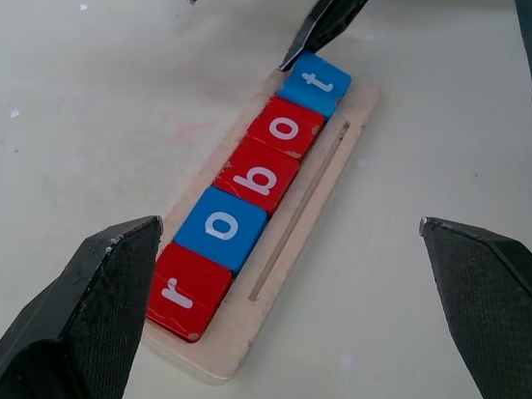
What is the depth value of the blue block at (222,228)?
roughly 16.6 centimeters
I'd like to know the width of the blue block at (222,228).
roughly 3.1 centimeters
